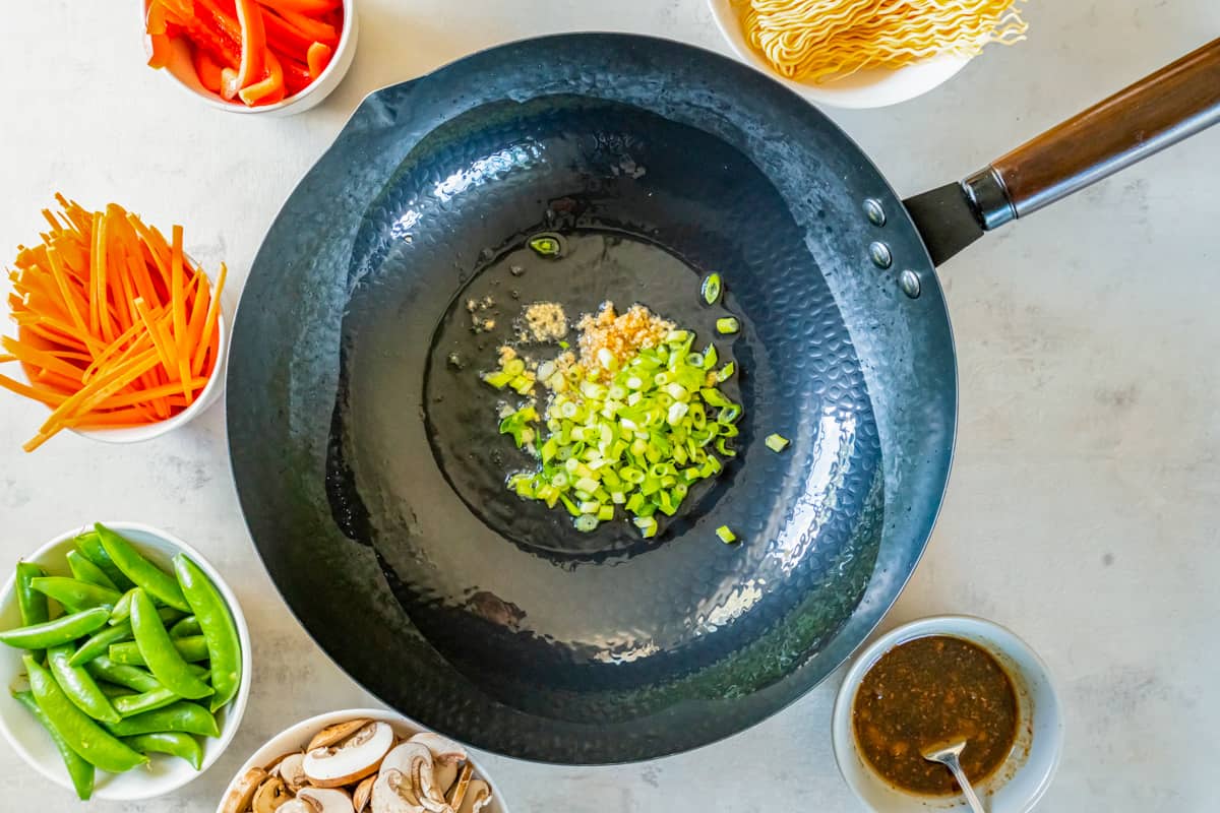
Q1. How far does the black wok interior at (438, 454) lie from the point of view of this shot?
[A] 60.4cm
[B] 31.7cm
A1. [A]

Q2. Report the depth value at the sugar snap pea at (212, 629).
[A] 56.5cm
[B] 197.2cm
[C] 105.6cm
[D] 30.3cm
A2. [A]

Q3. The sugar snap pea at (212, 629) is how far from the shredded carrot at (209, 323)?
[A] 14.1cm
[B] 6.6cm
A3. [A]

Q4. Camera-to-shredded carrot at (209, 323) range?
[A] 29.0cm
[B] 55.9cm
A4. [B]

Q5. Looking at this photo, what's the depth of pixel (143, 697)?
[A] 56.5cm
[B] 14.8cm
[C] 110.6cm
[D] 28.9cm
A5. [A]

